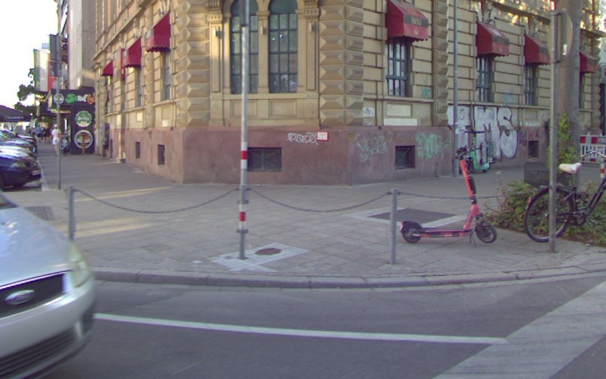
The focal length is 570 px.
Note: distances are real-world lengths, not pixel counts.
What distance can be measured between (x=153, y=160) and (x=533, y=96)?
13497mm

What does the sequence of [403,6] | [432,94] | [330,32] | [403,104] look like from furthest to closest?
[432,94]
[403,104]
[403,6]
[330,32]

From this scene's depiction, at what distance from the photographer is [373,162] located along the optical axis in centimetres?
1363

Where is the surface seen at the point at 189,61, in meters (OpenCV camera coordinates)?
(-2.66, -2.90, 13.14)

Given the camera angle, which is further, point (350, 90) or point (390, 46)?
point (390, 46)

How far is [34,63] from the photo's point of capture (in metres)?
45.0

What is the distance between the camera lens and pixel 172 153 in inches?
565

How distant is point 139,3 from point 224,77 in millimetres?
5827

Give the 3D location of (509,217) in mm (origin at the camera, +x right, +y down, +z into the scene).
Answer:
(2909, 362, 8872)

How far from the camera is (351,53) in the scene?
1282cm

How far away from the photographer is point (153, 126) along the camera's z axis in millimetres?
16620

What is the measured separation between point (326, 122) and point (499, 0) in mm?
8841

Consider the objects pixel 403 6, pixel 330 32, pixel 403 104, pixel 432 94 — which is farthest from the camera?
pixel 432 94

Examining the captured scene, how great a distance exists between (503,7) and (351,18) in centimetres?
815

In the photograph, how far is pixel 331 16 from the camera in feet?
41.8

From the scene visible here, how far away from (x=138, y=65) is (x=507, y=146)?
1252 cm

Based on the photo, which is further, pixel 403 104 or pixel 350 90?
pixel 403 104

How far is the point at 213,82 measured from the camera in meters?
13.1

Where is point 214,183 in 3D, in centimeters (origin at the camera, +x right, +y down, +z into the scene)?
(-200, -11, 1282)

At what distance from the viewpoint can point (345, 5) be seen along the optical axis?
1267 centimetres

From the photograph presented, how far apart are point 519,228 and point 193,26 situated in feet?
27.1

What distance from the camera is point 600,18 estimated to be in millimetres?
25468

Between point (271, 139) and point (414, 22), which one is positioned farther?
point (414, 22)
